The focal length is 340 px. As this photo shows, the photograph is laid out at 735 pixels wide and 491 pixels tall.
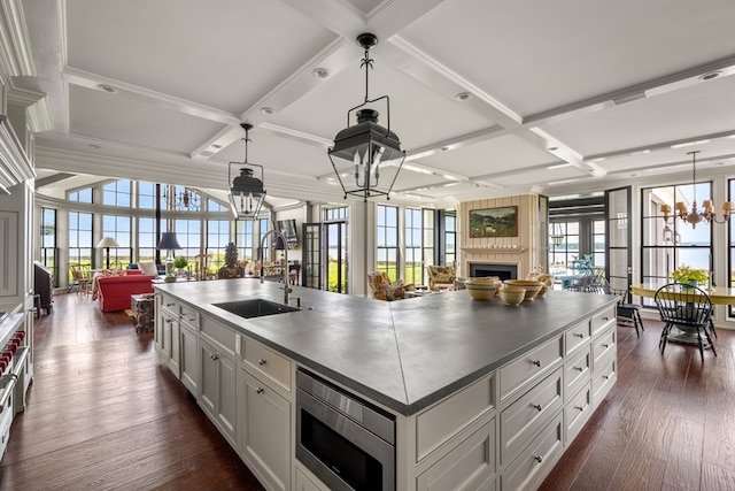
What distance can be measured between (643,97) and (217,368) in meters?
3.74

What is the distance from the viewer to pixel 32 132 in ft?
10.6

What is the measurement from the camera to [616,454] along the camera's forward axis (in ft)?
7.08

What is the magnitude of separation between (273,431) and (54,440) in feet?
6.04

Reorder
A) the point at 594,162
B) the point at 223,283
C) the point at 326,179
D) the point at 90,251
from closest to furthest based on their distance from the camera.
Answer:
1. the point at 223,283
2. the point at 594,162
3. the point at 326,179
4. the point at 90,251

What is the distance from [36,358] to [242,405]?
3829 mm

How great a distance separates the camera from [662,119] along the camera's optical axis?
11.0ft

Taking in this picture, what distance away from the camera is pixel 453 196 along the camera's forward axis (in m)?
8.63

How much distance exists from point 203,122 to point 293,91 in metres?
1.42

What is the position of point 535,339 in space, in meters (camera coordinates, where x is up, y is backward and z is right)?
(-0.45, -1.63, 0.81)

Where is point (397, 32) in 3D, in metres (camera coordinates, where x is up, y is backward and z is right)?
(1.21, -1.94, 0.17)

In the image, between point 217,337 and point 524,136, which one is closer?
point 217,337

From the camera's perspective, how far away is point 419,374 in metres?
1.20

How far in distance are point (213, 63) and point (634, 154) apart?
5.10 meters

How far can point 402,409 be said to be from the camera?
982mm

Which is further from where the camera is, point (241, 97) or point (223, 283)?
point (223, 283)

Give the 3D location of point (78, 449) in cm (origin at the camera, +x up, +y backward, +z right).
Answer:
(-132, -221, -187)

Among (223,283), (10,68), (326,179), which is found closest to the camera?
(10,68)

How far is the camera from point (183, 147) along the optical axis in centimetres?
438

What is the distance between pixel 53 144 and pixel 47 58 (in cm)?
258

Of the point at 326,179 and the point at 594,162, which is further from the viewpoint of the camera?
the point at 326,179

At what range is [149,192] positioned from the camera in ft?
37.3

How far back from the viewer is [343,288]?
27.1 feet
